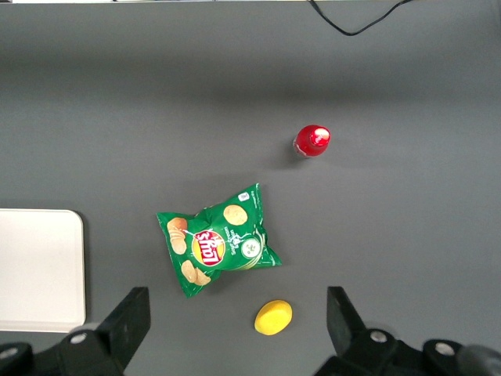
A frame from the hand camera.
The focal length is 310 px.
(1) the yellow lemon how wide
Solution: 55 millimeters
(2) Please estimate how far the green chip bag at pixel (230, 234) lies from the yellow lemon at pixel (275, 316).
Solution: 189 millimeters
